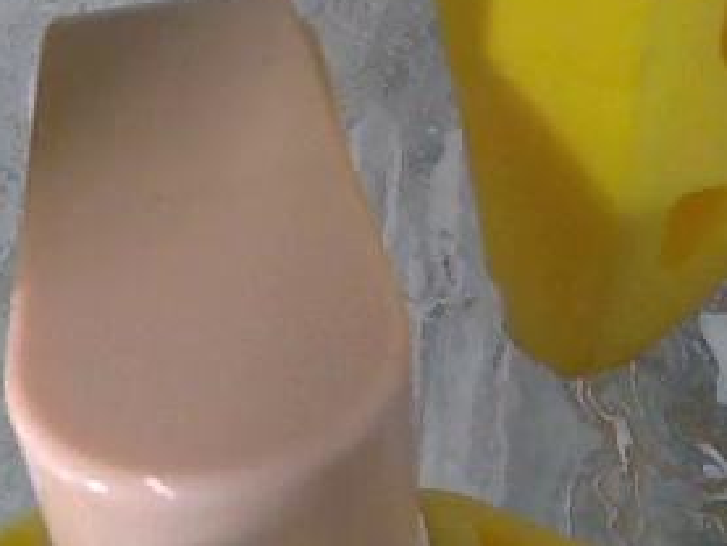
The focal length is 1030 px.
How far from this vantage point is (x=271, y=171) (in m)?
0.064

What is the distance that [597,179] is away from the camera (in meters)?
0.062

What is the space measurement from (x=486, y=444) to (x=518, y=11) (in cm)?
18.1

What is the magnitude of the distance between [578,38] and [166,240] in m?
0.027

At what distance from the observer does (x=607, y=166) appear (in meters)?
0.060

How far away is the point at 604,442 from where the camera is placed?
0.804ft

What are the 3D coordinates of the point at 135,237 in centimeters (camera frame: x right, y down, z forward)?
(-1.3, -0.2, 5.9)

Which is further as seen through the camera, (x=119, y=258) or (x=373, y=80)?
(x=373, y=80)

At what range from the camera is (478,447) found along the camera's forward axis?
23.8 cm

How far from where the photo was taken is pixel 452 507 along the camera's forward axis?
0.307 ft

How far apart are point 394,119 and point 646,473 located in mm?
101

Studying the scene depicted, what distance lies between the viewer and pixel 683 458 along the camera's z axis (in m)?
0.248

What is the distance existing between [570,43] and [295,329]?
24mm

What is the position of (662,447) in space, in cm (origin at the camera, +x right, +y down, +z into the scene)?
(6.7, 3.9, 24.8)

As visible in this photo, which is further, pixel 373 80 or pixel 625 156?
pixel 373 80

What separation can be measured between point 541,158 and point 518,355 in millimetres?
182

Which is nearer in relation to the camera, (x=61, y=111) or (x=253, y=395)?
(x=253, y=395)

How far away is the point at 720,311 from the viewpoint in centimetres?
26.1

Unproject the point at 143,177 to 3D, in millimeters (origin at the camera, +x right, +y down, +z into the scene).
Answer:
(-14, -6, 64)

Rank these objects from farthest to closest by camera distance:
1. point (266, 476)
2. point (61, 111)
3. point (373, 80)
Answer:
point (373, 80) → point (61, 111) → point (266, 476)

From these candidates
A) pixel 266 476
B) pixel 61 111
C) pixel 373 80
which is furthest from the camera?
pixel 373 80

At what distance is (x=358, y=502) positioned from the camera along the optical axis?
0.052 m
